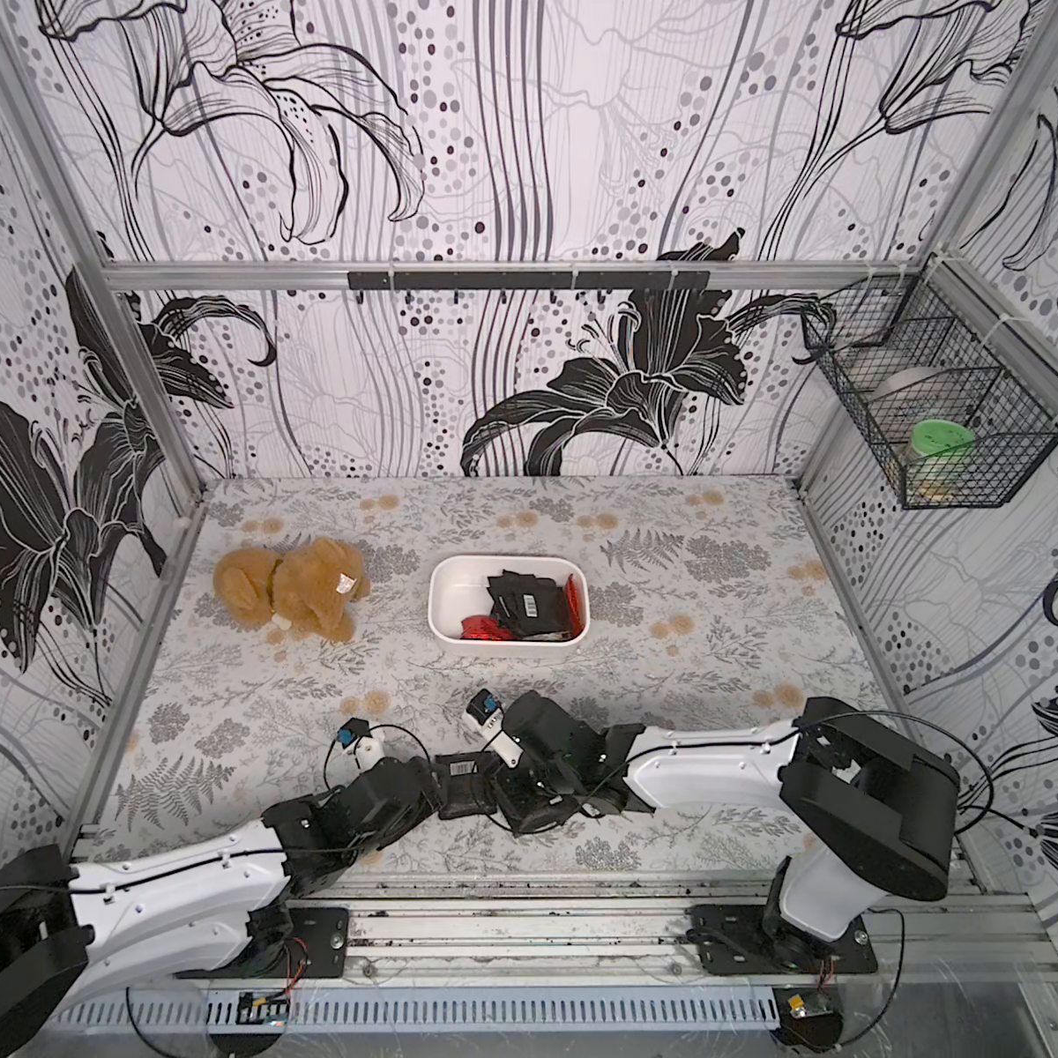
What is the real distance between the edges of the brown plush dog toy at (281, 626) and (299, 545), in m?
0.133
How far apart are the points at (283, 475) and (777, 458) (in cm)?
95.5
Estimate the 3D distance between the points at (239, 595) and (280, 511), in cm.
27.8
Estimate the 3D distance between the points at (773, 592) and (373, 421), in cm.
75.3
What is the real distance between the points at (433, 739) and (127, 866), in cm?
47.0
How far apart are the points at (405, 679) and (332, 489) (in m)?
0.434
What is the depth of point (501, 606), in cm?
99.2
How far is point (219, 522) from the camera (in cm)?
117.8
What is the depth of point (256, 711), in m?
0.947
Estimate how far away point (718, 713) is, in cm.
93.9
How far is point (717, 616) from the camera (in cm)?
104.6
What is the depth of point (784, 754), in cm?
49.4
